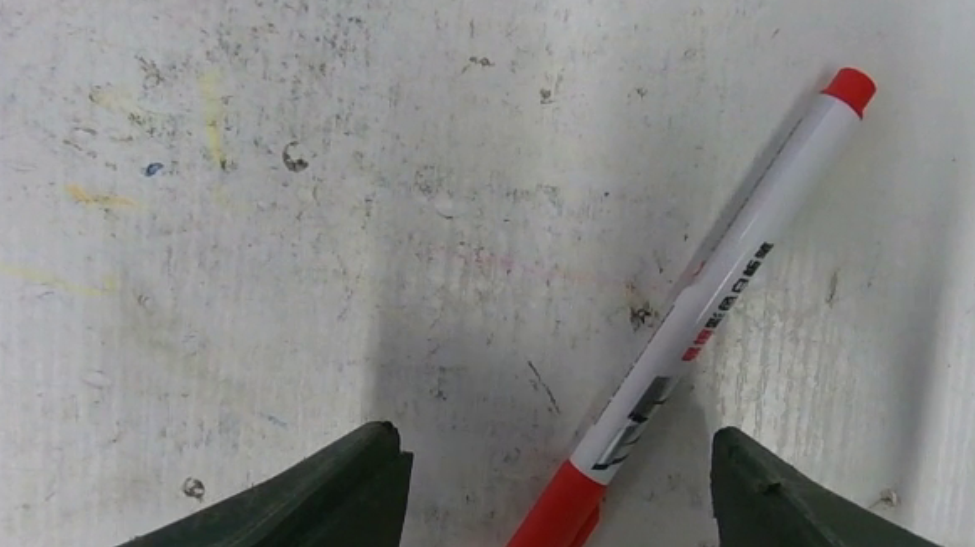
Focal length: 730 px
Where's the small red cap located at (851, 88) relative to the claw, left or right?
right
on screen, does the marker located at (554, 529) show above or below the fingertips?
below
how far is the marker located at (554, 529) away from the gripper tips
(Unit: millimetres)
about 21 mm
